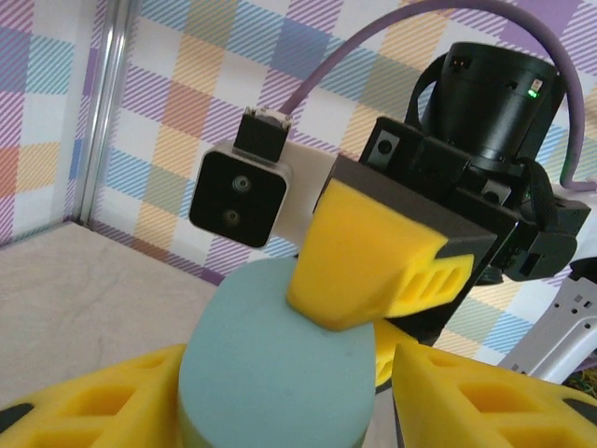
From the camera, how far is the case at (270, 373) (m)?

around 0.070 meters

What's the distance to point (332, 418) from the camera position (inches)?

around 2.6 inches

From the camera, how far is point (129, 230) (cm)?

around 82.8 centimeters

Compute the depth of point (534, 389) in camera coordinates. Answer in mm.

around 67 millimeters

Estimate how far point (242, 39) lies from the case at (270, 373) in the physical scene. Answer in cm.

around 71.3 centimeters

